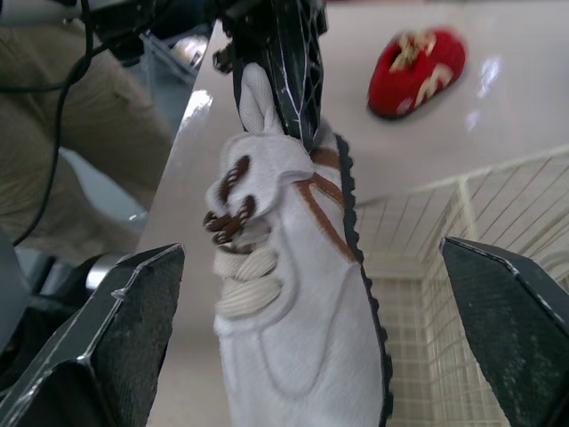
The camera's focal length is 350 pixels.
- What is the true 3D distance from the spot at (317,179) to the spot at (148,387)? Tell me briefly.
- The estimated distance from the spot at (148,387) to the spot at (317,179) is 9.5 cm.
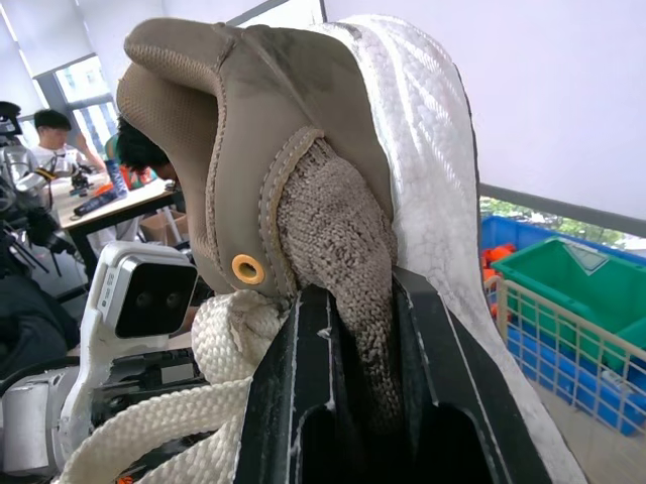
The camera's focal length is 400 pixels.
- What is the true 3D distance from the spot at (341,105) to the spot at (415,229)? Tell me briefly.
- The estimated distance from the spot at (415,229) to the spot at (341,105) is 3.7 cm.
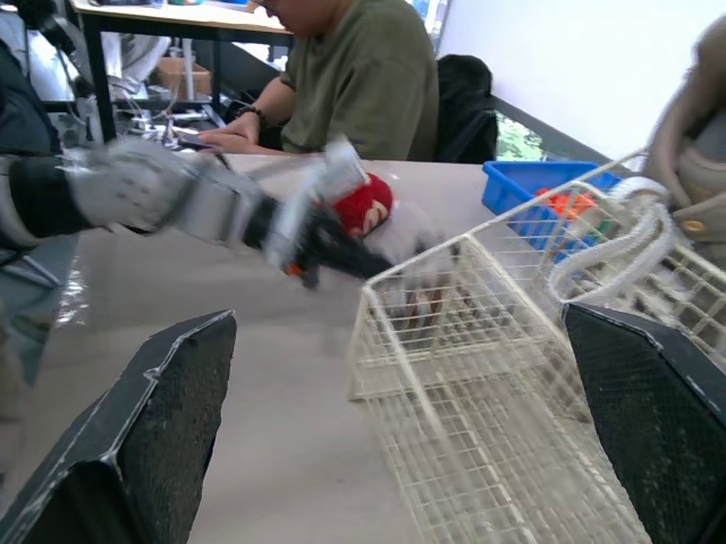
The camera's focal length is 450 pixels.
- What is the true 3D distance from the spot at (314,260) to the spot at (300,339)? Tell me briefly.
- The estimated distance from the spot at (300,339) to the spot at (314,260) is 6.6 cm.
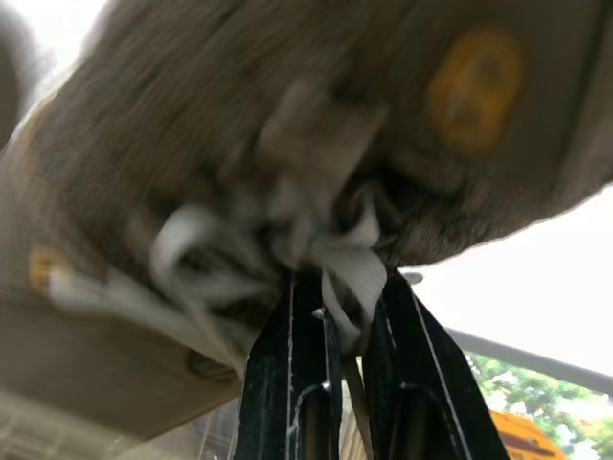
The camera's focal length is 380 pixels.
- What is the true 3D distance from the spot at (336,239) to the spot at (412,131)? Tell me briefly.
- The estimated distance from the spot at (412,131) to the spot at (336,239) is 2.4 cm.
